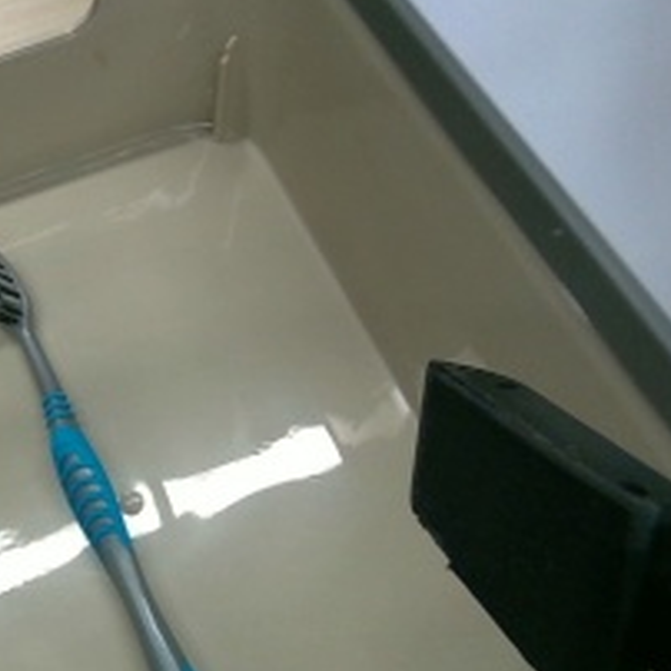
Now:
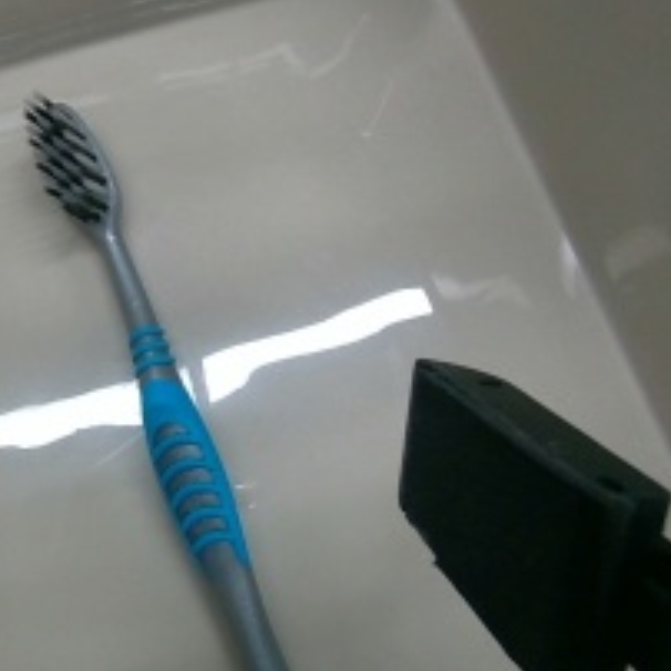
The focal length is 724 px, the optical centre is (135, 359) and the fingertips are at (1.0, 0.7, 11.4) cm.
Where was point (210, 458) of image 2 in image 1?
[100, 477]
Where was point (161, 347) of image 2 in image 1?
[64, 406]
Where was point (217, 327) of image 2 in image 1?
[112, 403]
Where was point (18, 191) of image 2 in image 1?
out of view
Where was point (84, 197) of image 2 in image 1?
[3, 306]
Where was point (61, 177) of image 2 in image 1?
out of view
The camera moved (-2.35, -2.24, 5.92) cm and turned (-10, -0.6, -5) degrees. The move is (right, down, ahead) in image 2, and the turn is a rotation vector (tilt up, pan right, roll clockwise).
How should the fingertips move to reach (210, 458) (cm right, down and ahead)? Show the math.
Same point in image 1: (100, 477)
Lens distortion: small
With the camera's turn undone = (100, 477) rotated by (10, 0.6, 5) degrees = (103, 347)
Parallax in y = 347 - 458 = -111 px
Pixels from centre = 347 - 359 = -12 px
Depth = (focal length · move down - pixels from centre · move ahead) / parallax = (724 · (-2.24) - (-12) · 5.92) / (-111) = (-1621.76 - (-71.04)) / (-111) = -1550.72 / (-111) = 14.0 cm
Right of the camera = (x - centre x) · depth / focal length = (210 - 135) · 14.0 / 724 = 1.5 cm
Down from the camera = (y - centre y) · depth / focal length = (458 - 359) · 14.0 / 724 = 1.9 cm
Offset = (right, down, depth) - fingertips = (1.5, 1.9, 14.0) - (1.0, 0.7, 11.4) = (0.5, 1.2, 2.6) cm
Is that point where the fingertips would close? no
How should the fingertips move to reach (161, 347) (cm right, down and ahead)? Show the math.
Same point in image 1: (64, 406)
Lens distortion: small
With the camera's turn undone = (64, 406) rotated by (10, 0.6, 5) degrees = (73, 273)
Parallax in x = 73 - 161 = -88 px
Pixels from centre = 73 - 135 = -62 px
Depth = (focal length · move right - pixels from centre · move ahead) / parallax = (724 · (-2.35) - (-62) · 5.92) / (-88) = (-1701.4 - (-367.04)) / (-88) = -1334.36 / (-88) = 15.2 cm
Right of the camera = (x - centre x) · depth / focal length = (161 - 135) · 15.2 / 724 = 0.5 cm
Down from the camera = (y - centre y) · depth / focal length = (347 - 359) · 15.2 / 724 = -0.3 cm
Offset = (right, down, depth) - fingertips = (0.5, -0.3, 15.2) - (1.0, 0.7, 11.4) = (-0.5, -1.0, 3.8) cm
Is that point where the fingertips would close? no
